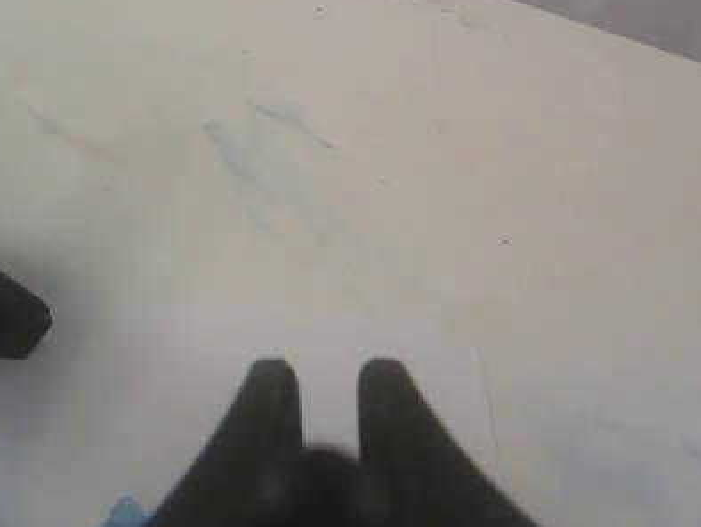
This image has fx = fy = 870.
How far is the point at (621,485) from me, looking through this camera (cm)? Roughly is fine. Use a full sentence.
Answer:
The distance between the lens and the point at (621,485) is 38 cm.
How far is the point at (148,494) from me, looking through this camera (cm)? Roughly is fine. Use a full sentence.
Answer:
The distance between the lens and the point at (148,494) is 35 cm.
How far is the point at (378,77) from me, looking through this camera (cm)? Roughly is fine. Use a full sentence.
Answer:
The distance between the lens and the point at (378,77) is 50 cm.
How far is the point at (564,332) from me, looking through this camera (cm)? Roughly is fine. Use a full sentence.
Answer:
The distance between the lens and the point at (564,332) is 42 cm.
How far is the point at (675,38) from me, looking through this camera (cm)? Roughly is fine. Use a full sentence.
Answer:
The distance between the lens and the point at (675,38) is 64 cm.
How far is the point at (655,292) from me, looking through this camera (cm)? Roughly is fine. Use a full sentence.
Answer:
The distance between the lens and the point at (655,292) is 44 cm.
